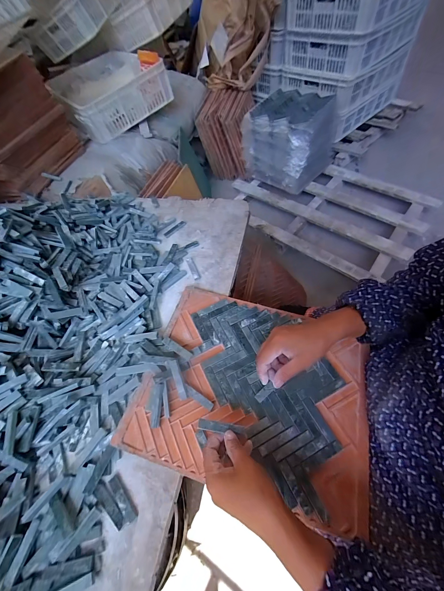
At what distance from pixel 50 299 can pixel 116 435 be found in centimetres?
29.2

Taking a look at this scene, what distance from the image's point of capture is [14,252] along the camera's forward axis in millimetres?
503

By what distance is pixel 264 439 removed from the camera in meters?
0.372

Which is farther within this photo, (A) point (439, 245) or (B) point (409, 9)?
(B) point (409, 9)

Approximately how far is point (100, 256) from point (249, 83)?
1.596 m

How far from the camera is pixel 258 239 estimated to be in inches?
43.99

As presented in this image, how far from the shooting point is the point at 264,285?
2.723 ft

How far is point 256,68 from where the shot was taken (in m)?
1.566

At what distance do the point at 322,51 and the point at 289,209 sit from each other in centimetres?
73.6

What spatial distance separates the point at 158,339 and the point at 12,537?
316 mm

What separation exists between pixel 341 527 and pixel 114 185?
113.2cm

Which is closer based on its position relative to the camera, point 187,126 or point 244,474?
point 244,474

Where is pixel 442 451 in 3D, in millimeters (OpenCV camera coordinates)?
(229, 162, 258)

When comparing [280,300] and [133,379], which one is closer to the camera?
[133,379]

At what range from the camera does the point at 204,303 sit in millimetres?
500

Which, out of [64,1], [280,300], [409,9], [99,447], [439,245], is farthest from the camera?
[64,1]

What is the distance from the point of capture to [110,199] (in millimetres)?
725

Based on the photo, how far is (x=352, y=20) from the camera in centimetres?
97.9

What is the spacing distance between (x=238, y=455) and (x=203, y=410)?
0.111 m

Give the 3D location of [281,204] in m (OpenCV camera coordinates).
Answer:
(0.297, -0.451, 1.234)

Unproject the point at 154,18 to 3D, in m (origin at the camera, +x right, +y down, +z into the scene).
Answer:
(-0.404, -1.665, 1.497)

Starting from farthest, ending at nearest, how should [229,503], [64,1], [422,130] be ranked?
[422,130] → [64,1] → [229,503]

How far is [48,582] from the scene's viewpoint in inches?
12.28
